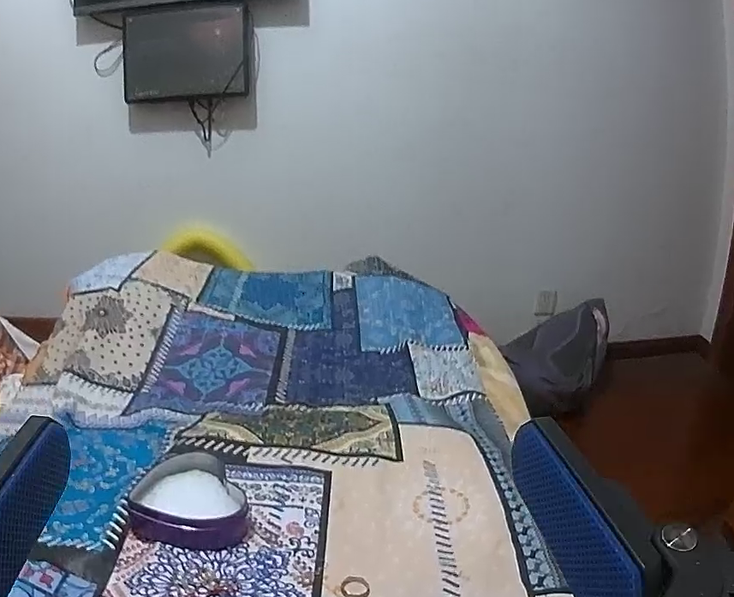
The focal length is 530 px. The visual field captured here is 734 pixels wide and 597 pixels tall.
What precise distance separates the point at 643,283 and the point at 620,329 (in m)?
0.21

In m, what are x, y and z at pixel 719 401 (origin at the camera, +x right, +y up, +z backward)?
(1.386, -0.402, -1.703)

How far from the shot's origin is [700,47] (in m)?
1.61

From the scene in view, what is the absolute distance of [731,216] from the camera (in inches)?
70.46

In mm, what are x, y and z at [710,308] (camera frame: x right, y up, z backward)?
(1518, -60, -1969)

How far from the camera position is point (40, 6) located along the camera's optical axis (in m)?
1.32

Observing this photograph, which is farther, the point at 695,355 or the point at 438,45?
the point at 695,355

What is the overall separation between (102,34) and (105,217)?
0.62 m

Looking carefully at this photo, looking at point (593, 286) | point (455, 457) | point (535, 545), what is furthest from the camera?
point (593, 286)

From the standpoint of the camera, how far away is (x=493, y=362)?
2.946 ft

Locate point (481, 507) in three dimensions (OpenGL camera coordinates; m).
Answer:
(0.113, -0.195, -0.466)

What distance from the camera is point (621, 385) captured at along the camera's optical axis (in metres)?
1.85

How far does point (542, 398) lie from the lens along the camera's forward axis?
1.55 metres

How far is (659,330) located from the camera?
6.609ft

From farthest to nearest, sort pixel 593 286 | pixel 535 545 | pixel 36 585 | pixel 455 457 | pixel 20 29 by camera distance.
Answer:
pixel 593 286
pixel 20 29
pixel 455 457
pixel 535 545
pixel 36 585

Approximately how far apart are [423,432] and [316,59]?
4.227ft

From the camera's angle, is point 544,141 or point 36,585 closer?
point 36,585

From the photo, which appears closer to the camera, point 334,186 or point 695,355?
point 334,186

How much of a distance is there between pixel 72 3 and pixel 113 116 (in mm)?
409

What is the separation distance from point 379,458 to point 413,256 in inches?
50.18

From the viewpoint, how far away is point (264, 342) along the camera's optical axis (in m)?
0.86

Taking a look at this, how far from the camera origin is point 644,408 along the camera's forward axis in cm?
170.4

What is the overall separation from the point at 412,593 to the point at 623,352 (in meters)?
1.94
